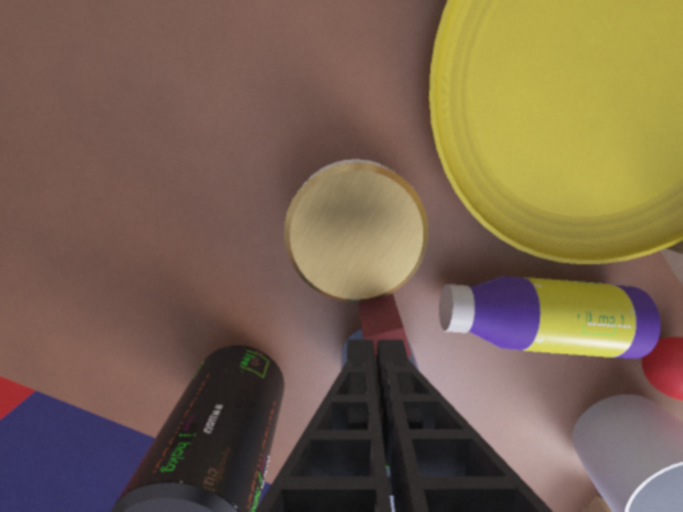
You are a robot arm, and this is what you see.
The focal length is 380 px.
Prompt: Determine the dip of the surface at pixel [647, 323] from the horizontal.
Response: Approximately 24°

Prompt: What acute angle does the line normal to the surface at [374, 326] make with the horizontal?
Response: Approximately 1°

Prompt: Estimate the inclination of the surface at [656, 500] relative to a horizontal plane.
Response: Approximately 87°

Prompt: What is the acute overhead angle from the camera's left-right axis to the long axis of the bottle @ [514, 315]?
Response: Approximately 5°

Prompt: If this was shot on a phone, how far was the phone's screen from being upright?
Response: Approximately 72°

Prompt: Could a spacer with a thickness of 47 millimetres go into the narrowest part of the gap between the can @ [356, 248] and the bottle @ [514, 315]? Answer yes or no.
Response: No

